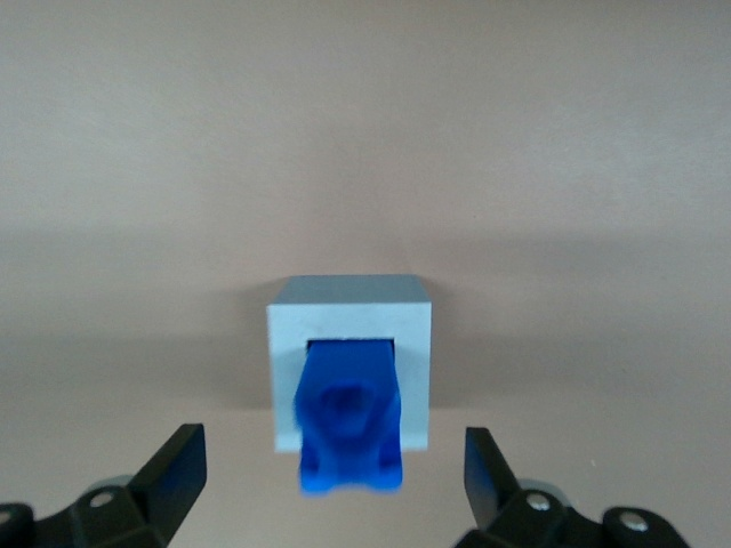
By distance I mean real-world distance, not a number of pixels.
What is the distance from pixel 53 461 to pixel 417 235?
0.332 metres

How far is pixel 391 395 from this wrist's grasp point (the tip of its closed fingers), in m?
0.049

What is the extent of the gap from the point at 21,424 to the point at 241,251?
0.720ft

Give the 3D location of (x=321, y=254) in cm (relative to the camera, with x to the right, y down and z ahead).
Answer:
(-3.5, -1.5, 31.9)

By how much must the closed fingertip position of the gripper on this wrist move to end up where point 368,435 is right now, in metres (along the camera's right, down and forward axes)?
(0.009, 0.018, 0.040)

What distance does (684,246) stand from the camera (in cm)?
32.7

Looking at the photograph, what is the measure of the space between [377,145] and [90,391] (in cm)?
28.3

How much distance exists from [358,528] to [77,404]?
242 millimetres

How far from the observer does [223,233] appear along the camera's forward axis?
0.314 metres

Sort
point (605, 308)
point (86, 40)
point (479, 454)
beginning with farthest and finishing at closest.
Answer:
point (605, 308), point (86, 40), point (479, 454)

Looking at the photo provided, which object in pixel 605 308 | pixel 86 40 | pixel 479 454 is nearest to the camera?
pixel 479 454

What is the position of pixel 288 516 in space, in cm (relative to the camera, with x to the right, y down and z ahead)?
(-6.7, 19.7, 35.6)

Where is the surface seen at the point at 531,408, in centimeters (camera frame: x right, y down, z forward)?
(12.7, 10.6, 34.6)

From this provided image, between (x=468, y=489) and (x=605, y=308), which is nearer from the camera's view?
(x=468, y=489)

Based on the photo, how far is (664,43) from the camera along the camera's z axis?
11.85 inches

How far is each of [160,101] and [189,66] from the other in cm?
3.0

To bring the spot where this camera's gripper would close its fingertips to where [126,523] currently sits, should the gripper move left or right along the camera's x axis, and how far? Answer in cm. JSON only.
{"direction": "left", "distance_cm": 4.2}

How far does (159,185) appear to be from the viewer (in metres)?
0.306

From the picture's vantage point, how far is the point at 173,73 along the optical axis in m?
0.293

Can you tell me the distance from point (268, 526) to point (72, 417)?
0.579 ft

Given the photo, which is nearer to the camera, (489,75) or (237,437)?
(489,75)

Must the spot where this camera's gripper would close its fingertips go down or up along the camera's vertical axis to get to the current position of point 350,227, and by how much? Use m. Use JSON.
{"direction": "up", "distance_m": 0.087}

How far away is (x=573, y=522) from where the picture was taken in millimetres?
94

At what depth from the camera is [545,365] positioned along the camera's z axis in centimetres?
34.0

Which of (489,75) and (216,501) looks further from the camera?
(216,501)

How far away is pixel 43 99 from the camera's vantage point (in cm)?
29.3

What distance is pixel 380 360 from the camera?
0.746 ft
